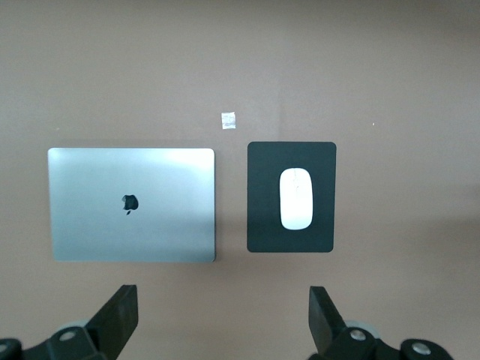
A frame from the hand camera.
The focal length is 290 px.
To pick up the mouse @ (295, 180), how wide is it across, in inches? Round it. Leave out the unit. 2
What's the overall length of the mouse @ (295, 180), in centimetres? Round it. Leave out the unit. 11
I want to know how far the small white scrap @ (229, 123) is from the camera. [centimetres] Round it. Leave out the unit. 53
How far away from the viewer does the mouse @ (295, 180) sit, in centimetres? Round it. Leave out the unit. 53
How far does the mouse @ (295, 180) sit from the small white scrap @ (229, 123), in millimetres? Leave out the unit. 160
